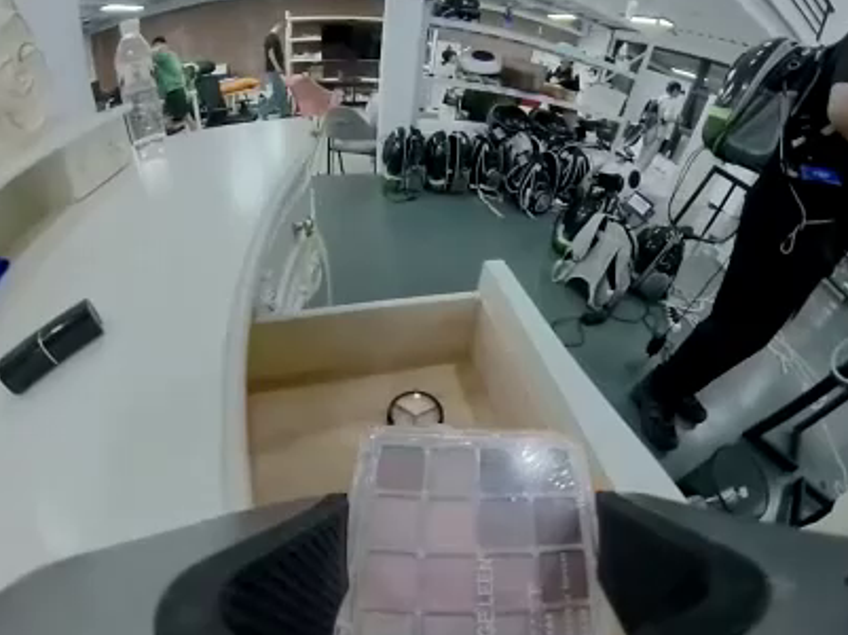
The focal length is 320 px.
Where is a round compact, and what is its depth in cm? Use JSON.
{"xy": [413, 409], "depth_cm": 27.8}
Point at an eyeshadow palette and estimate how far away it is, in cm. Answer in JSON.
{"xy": [474, 530], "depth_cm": 8.9}
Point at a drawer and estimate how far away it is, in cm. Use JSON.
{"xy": [324, 373], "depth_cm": 29.5}
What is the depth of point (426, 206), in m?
2.047
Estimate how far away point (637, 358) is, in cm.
139.7
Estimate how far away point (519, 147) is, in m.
2.181
